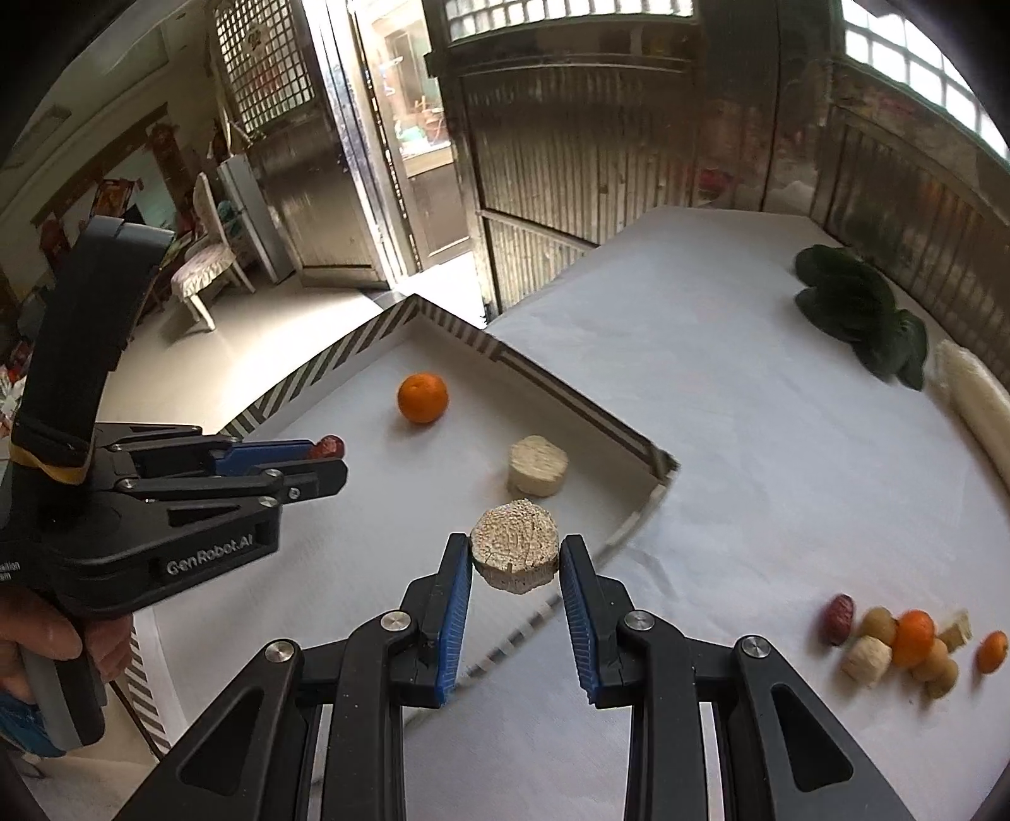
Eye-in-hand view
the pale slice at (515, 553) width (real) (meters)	0.027
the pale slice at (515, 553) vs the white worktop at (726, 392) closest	pale slice
